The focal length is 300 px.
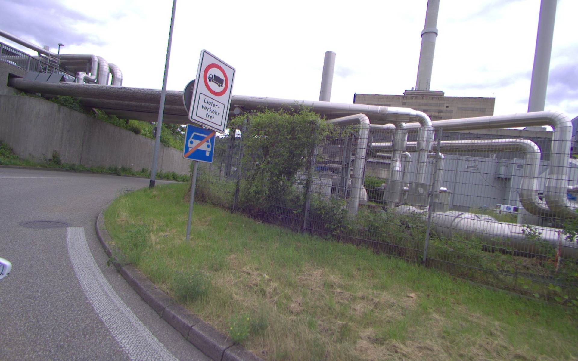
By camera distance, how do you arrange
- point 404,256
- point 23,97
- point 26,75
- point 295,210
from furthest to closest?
point 26,75, point 23,97, point 295,210, point 404,256

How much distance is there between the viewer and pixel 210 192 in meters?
9.39

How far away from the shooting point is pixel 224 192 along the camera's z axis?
8942mm

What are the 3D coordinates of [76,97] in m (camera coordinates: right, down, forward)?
(-15.12, -6.25, 21.05)

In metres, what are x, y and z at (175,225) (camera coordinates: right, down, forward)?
(-2.58, 0.80, 6.68)

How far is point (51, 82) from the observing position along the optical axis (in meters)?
20.2

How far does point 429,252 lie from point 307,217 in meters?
2.56

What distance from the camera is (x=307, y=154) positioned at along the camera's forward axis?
678 cm

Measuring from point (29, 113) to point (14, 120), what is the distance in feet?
3.55

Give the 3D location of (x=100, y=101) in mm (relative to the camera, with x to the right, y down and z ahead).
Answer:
(-12510, -5552, 19622)

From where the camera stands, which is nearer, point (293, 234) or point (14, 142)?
point (293, 234)

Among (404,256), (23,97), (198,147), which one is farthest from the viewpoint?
(23,97)

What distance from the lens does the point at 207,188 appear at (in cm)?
969

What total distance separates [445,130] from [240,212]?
5.28m

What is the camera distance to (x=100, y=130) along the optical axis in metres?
23.8

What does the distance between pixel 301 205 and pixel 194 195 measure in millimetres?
4778

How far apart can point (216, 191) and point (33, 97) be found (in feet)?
58.6

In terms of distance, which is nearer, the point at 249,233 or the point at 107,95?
the point at 249,233

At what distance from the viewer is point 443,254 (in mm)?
5584

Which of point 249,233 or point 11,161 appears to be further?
point 11,161

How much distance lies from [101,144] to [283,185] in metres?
22.8

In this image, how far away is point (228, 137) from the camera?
885cm

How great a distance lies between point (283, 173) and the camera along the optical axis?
7177 millimetres
